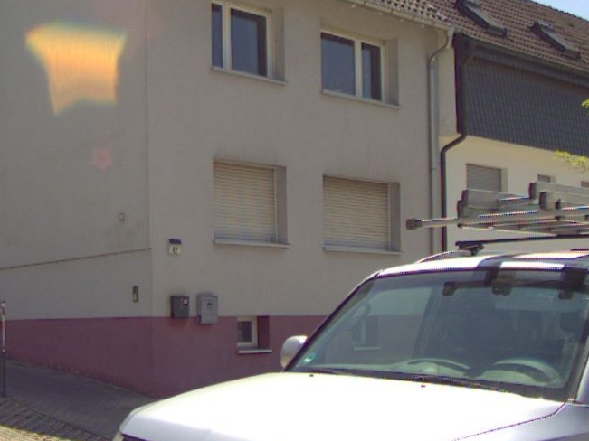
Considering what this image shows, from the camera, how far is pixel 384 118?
719 inches

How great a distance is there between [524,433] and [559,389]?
53 cm

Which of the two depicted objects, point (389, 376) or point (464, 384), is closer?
point (464, 384)

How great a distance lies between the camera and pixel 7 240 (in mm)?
16658

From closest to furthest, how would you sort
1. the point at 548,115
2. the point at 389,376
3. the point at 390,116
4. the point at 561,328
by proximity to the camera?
the point at 389,376 → the point at 561,328 → the point at 390,116 → the point at 548,115

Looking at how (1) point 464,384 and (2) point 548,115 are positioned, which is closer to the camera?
(1) point 464,384

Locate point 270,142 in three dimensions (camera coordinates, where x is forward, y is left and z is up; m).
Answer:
(15.83, 0.47, 1.30)

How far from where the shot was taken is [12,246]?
54.4ft

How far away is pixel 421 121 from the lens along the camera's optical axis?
19.2 m

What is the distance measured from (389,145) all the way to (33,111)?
6.91 meters

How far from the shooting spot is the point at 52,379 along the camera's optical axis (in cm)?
1342

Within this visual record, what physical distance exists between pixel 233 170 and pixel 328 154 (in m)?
2.18

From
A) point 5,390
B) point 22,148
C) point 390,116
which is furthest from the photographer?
point 390,116

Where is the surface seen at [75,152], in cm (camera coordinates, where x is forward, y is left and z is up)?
(1507, 373, 117)

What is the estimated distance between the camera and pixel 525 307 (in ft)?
19.1

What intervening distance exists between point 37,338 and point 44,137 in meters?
3.55

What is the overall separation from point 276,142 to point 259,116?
566mm

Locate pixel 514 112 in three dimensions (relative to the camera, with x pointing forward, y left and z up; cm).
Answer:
(2075, -440, 213)

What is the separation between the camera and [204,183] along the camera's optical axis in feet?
47.9

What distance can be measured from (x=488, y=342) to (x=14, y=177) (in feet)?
41.4

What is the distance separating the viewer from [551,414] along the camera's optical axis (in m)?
3.66

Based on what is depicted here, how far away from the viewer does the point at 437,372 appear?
435 cm

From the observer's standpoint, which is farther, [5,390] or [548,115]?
[548,115]
